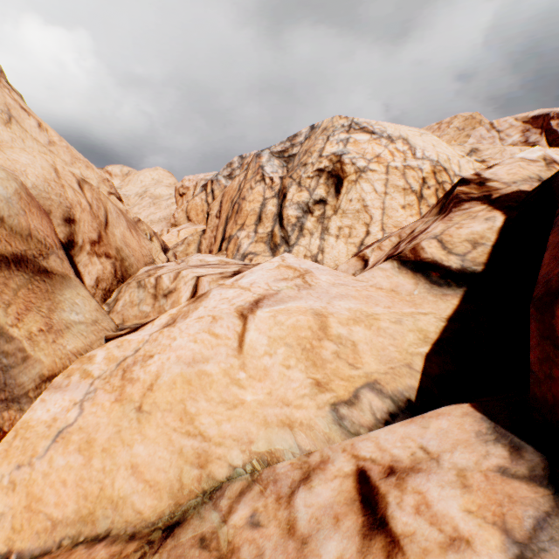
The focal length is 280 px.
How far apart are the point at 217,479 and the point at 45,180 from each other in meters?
9.81

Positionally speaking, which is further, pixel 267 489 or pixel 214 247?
pixel 214 247

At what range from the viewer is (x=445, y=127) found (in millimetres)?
65188

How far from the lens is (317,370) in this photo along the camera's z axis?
454 centimetres

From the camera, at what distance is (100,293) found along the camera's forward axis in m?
9.07

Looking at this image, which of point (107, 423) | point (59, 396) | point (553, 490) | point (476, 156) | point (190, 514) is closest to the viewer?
point (553, 490)

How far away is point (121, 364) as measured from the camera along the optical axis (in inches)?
204

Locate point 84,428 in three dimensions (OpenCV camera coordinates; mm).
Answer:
(-3067, 2339, 4391)

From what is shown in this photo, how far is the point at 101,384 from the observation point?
16.4 ft

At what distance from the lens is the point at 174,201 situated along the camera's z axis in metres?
43.8

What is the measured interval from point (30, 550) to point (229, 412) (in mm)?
2980

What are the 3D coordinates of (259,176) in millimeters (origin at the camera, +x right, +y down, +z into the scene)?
(-1429, -7464, 20328)

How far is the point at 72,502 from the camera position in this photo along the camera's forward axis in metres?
3.84

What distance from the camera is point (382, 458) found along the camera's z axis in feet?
9.38

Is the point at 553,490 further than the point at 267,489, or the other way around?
the point at 267,489

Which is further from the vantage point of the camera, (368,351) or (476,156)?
(476,156)

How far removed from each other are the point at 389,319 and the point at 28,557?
6.13 meters

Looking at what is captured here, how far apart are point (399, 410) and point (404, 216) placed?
13.7m

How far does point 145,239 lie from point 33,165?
182 inches

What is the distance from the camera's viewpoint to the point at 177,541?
2.98 meters

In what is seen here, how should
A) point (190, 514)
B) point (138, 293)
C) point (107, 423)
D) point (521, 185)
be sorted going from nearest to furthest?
point (190, 514) → point (107, 423) → point (521, 185) → point (138, 293)

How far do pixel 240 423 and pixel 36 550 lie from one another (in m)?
2.99

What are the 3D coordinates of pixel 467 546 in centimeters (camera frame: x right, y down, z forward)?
(129, 183, 192)
